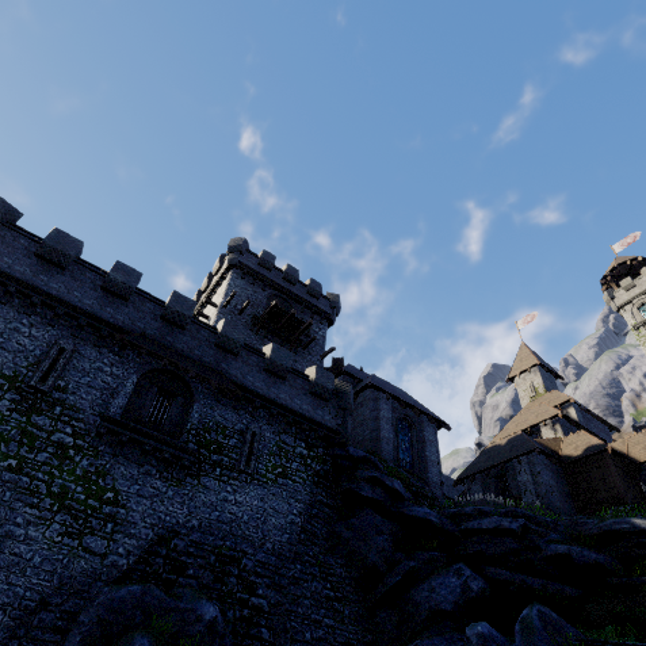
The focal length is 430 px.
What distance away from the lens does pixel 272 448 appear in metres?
21.0

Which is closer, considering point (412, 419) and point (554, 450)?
point (412, 419)

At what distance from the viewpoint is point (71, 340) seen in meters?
17.9

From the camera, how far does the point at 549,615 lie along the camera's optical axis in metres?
15.3

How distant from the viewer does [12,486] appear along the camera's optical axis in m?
13.7

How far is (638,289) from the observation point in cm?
6264

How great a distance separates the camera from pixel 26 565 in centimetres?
1265

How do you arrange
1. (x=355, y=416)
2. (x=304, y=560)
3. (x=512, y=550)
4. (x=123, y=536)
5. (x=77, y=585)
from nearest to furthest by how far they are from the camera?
1. (x=77, y=585)
2. (x=123, y=536)
3. (x=304, y=560)
4. (x=512, y=550)
5. (x=355, y=416)

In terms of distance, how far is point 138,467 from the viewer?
16.6m

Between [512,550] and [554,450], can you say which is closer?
[512,550]

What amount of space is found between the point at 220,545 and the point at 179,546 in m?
1.66

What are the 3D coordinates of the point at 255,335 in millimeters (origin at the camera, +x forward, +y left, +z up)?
(32972, 5327, -1065)

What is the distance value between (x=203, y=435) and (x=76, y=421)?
536 centimetres

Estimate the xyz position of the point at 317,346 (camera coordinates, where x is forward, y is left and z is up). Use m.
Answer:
(36.70, 0.62, -2.11)

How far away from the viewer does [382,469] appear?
23332mm

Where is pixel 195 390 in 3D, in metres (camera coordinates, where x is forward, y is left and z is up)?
(20.22, 6.18, -3.32)

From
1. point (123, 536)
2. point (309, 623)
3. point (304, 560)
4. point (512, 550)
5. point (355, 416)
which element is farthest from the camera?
point (355, 416)

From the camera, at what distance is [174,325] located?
69.7ft

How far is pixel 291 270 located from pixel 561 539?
27586mm

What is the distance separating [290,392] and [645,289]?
195ft

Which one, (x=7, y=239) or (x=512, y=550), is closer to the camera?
(x=7, y=239)

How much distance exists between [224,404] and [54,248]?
1051cm

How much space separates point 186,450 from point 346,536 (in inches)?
343
